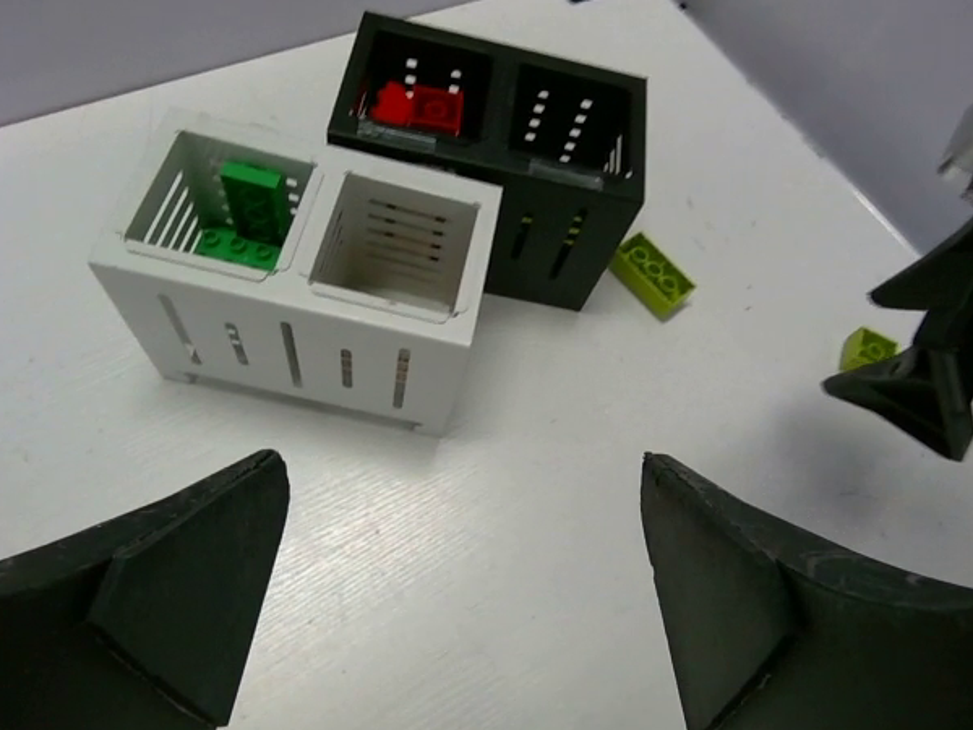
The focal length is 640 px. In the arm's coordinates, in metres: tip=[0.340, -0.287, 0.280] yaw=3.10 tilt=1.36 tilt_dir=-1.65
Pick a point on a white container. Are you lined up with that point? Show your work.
White container: at (360, 320)
Where the gripper would land if lowered straight down: (392, 618)
Gap right in the image ~ -0.032 m
Gap up in the image ~ 0.121 m
Image right, in the arm's axes = (cos(yaw), sin(yaw)) = (cos(3.10), sin(3.10)) = (-0.999, 0.042)
Image up, in the arm's axes = (-sin(yaw), cos(yaw)) = (-0.042, -0.999)
Move = gap right * image right + gap up * image up = -0.032 * (-0.999, 0.042) + 0.121 * (-0.042, -0.999) = (0.027, -0.122) m
Target = tip + move = (0.340, -0.287) + (0.027, -0.122) = (0.367, -0.409) m
Length of the move = sqrt(0.027**2 + (-0.122)**2) = 0.125 m
Lined up (within 0.02 m)? 0.125 >= 0.02, so no
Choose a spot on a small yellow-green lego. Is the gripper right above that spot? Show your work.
Small yellow-green lego: at (642, 266)
Where the gripper would land if lowered straight down: (392, 618)
Gap right in the image ~ 0.175 m
Gap up in the image ~ 0.266 m
Image right, in the arm's axes = (cos(yaw), sin(yaw)) = (cos(3.10), sin(3.10)) = (-0.999, 0.042)
Image up, in the arm's axes = (-sin(yaw), cos(yaw)) = (-0.042, -0.999)
Move = gap right * image right + gap up * image up = 0.175 * (-0.999, 0.042) + 0.266 * (-0.042, -0.999) = (-0.186, -0.258) m
Target = tip + move = (0.340, -0.287) + (-0.186, -0.258) = (0.154, -0.545) m
Length of the move = sqrt((-0.186)**2 + (-0.258)**2) = 0.318 m
Lined up (within 0.02 m)? 0.318 >= 0.02, so no
